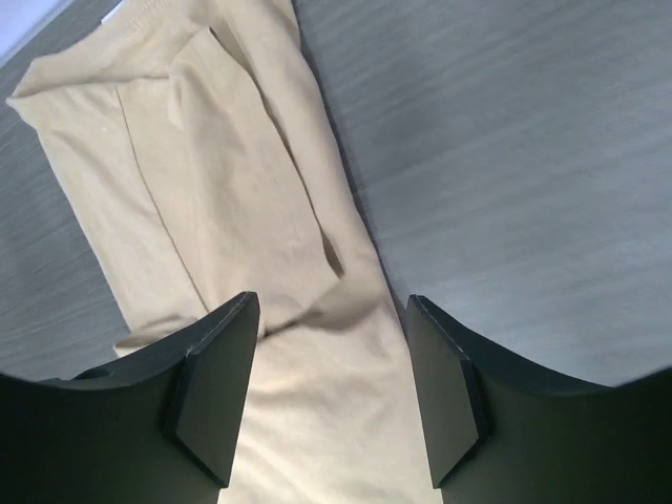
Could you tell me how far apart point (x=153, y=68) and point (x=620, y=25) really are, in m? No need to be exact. 0.27 metres
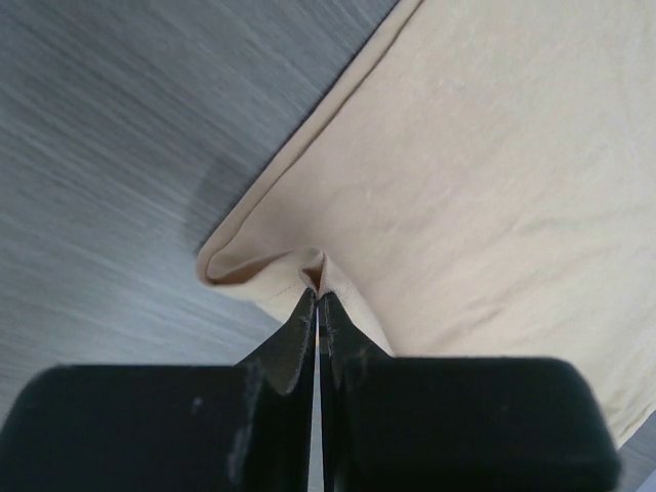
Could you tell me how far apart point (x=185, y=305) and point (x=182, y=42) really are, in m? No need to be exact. 0.13 metres
